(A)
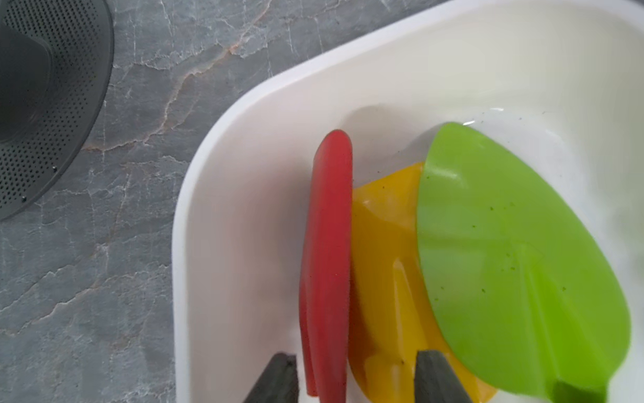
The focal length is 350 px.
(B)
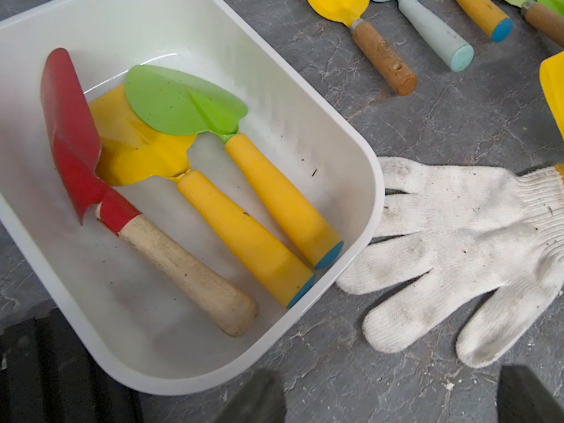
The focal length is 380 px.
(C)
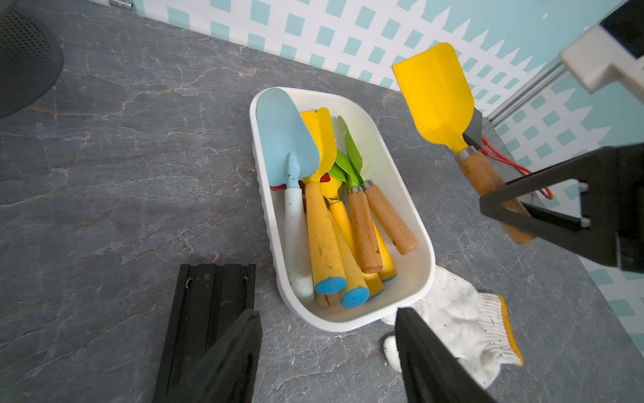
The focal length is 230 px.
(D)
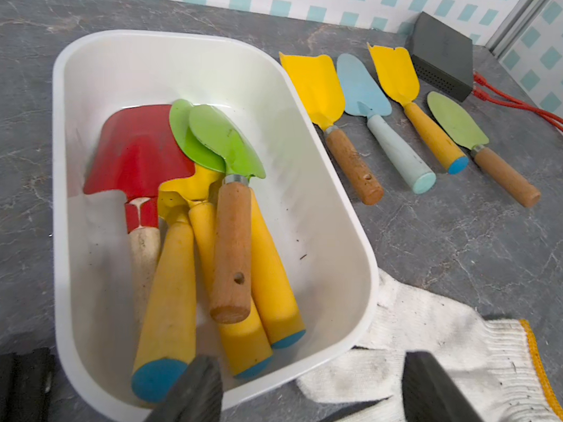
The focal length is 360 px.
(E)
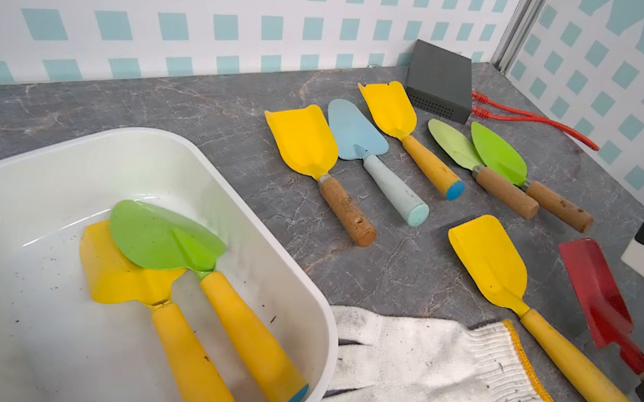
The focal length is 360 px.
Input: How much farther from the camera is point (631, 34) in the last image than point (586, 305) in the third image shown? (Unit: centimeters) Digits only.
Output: 11
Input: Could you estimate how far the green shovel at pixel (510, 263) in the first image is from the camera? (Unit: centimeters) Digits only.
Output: 12
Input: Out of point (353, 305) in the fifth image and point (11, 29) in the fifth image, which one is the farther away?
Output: point (11, 29) in the fifth image
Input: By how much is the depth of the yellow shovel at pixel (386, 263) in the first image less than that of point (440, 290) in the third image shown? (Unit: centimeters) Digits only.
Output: 15
